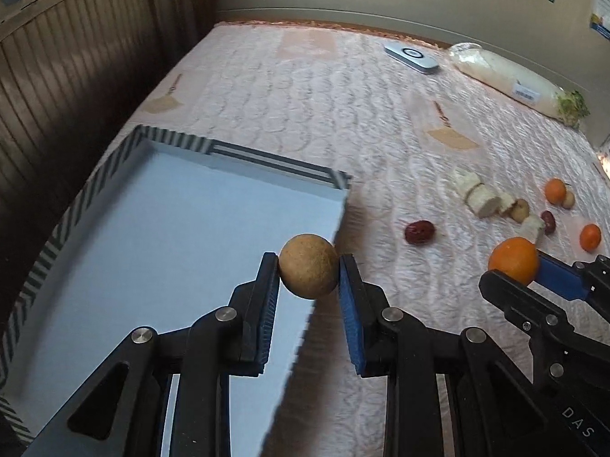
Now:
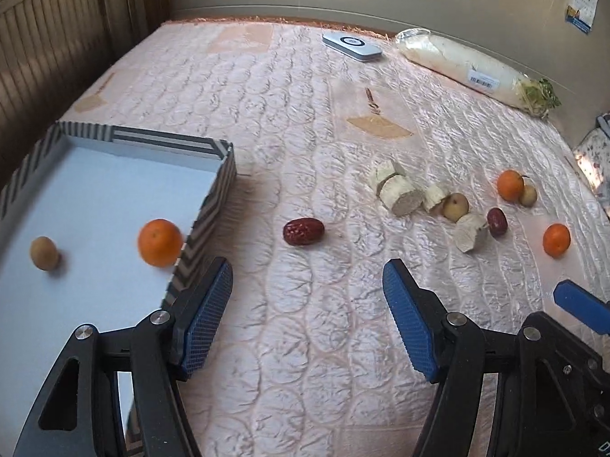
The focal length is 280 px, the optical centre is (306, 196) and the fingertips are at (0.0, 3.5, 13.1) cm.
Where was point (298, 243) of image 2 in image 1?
[417, 241]
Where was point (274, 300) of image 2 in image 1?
[404, 290]
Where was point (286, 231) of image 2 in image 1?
[408, 232]
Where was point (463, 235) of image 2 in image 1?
[527, 233]
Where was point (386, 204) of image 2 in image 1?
[472, 208]
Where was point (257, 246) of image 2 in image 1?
[382, 245]
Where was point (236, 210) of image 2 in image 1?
[359, 214]
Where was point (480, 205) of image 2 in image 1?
[534, 208]
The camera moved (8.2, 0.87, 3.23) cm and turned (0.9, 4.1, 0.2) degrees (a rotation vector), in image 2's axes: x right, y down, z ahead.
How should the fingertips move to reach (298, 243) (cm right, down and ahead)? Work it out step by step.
Same point in image 1: (417, 241)
Lens distortion: too large to triangulate
Estimated depth ≈ 19.0 cm
Right of the camera = (x - centre x) * depth / focal length = (298 - 306) * 19.0 / 280 = -0.5 cm
Down from the camera = (y - centre y) * depth / focal length = (243 - 196) * 19.0 / 280 = 3.2 cm
Offset = (right, down, depth) - fingertips = (-0.5, 3.2, 19.0) - (0.0, 3.5, 13.1) = (-0.5, -0.3, 5.9) cm
Would the fingertips close on that exact spot? no
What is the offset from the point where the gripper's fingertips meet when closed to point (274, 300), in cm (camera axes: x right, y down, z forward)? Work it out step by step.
Same point in image 1: (404, 290)
Lens distortion: too large to triangulate
Estimated depth ≈ 17.0 cm
Right of the camera ≈ -2.1 cm
Down from the camera ≈ 6.7 cm
Offset = (right, down, depth) - fingertips = (-2.1, 6.7, 17.0) - (0.0, 3.5, 13.1) = (-2.1, 3.2, 3.9) cm
Would the fingertips close on that exact spot? no
